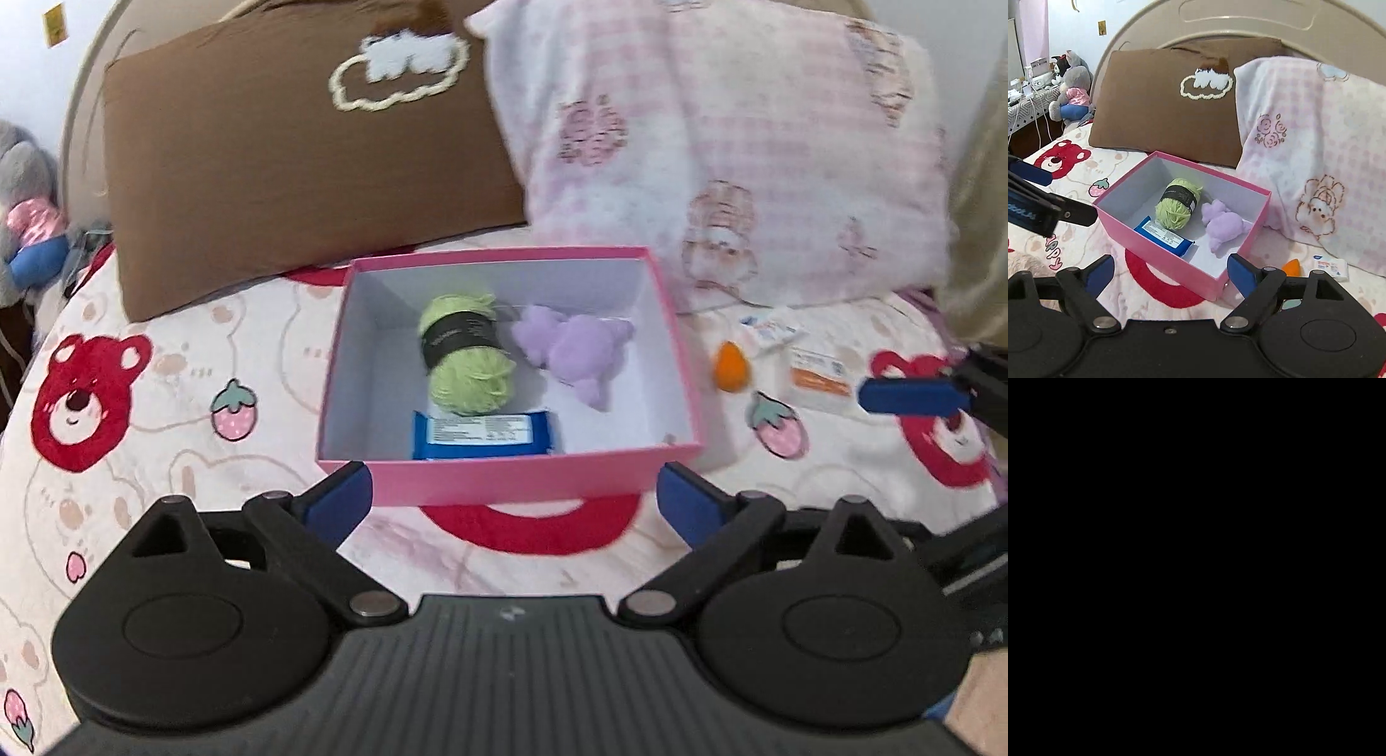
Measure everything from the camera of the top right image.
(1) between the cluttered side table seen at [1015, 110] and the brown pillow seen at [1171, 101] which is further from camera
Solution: My answer is the cluttered side table.
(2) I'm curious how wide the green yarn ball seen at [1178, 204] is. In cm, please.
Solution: Close to 7.2 cm.
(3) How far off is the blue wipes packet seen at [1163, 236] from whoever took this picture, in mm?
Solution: It's 444 mm away.
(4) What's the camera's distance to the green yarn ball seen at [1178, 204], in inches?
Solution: Its depth is about 17.1 in.
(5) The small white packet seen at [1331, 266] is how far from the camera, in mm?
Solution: Around 334 mm.
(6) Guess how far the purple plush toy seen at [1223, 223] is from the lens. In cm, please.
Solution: 42.5 cm or so.
